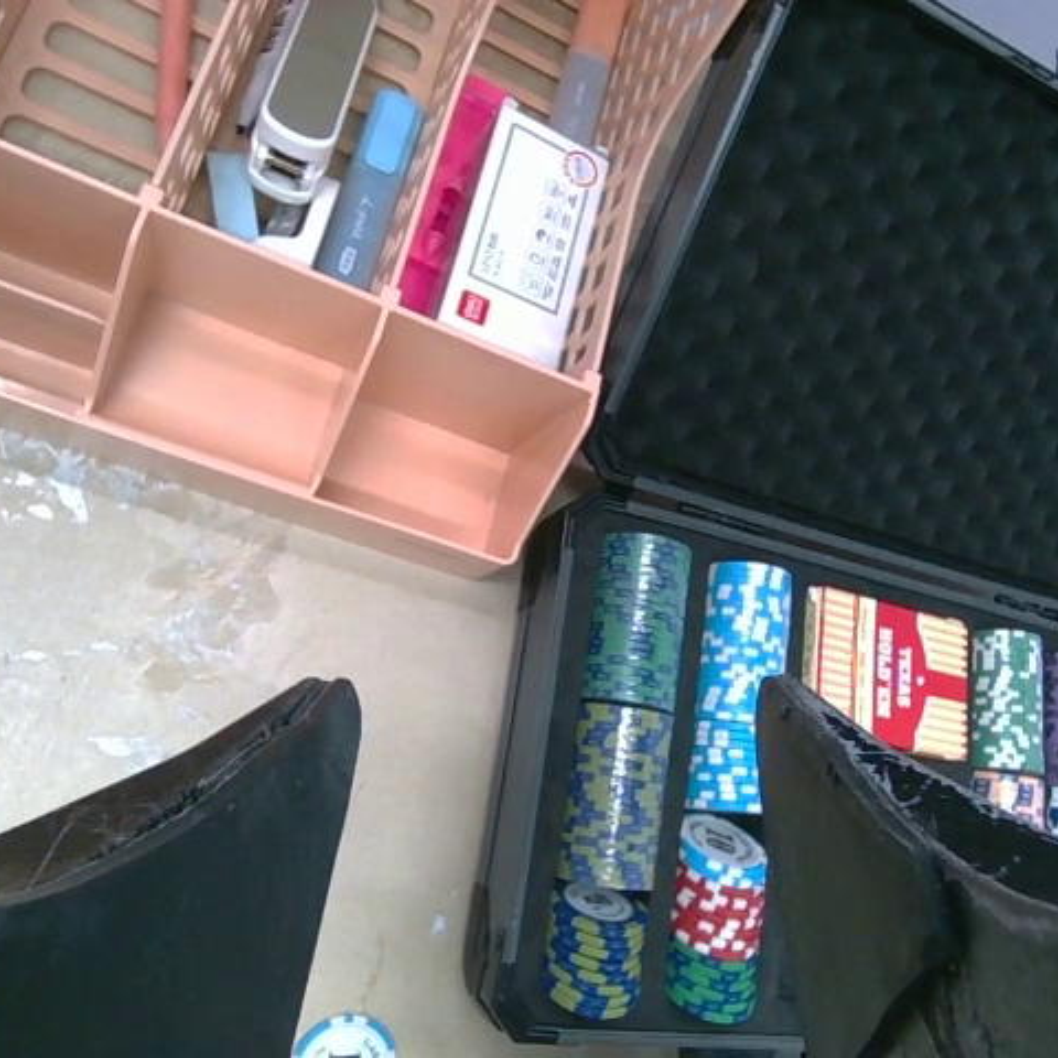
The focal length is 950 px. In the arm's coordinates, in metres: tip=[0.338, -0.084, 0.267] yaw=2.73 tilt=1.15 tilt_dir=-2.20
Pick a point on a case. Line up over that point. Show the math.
Case: at (977, 309)
Where the gripper would land: (290, 754)
Gap right in the image ≈ 0.258 m
Gap up in the image ≈ 0.196 m
Image right, in the arm's axes = (cos(yaw), sin(yaw)) = (cos(2.73), sin(2.73)) = (-0.916, 0.400)
Image up, in the arm's axes = (-sin(yaw), cos(yaw)) = (-0.400, -0.916)
Move = gap right × image right + gap up × image up = 0.258 × (-0.916, 0.400) + 0.196 × (-0.400, -0.916) = (-0.315, -0.076) m
New position = tip + move = (0.338, -0.084) + (-0.315, -0.076) = (0.023, -0.160) m
Length of the move = √((-0.315)² + (-0.076)²) = 0.324 m
Lined up to begin with (within 0.02 m)? 0.324 ≥ 0.02, so no
